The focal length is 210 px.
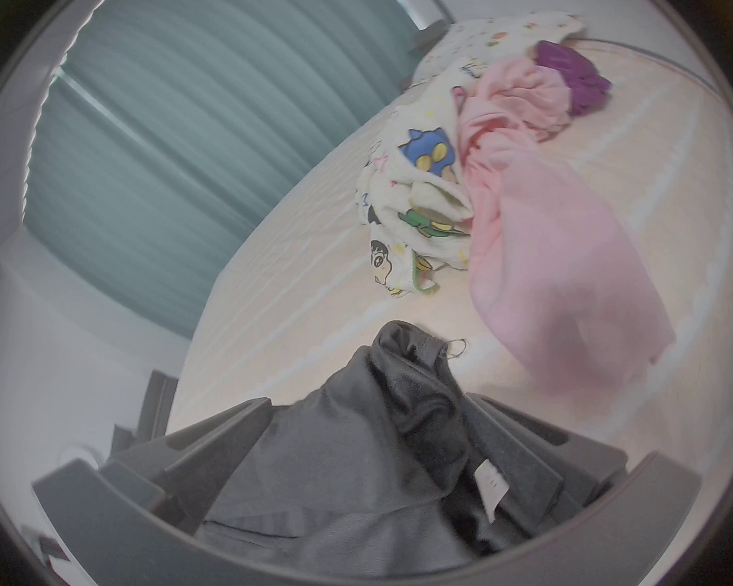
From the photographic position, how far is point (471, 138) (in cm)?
12.2

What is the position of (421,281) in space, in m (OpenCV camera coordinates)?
(0.042, -0.009, 0.155)

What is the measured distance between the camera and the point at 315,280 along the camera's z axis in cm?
28.7

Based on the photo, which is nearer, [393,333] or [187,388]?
[393,333]

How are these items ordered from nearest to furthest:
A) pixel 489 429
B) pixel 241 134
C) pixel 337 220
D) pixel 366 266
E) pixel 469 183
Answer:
pixel 489 429, pixel 469 183, pixel 366 266, pixel 337 220, pixel 241 134

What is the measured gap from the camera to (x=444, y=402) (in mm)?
106

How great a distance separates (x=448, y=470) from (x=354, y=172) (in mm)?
510

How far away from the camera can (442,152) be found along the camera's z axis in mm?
127

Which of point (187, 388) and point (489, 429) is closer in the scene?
point (489, 429)

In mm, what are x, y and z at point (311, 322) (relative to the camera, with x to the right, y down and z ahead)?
(-65, 35, 242)

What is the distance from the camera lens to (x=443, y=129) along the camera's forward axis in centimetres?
12.2

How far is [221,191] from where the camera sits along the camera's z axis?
1114 mm

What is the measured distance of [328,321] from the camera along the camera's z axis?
224 mm

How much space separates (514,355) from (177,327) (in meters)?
2.743

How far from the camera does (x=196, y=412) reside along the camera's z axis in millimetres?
344

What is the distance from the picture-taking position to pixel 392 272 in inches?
6.82

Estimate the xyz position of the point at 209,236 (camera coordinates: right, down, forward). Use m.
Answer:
(-1.165, -0.423, 1.285)

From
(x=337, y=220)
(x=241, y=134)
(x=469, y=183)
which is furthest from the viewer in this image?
(x=241, y=134)

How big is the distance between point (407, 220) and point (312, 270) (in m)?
0.197

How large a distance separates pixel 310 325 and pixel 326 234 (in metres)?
0.168

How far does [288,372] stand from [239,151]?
140.2 cm

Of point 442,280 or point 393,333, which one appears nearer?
point 393,333

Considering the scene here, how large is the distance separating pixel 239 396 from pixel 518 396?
1.114 feet
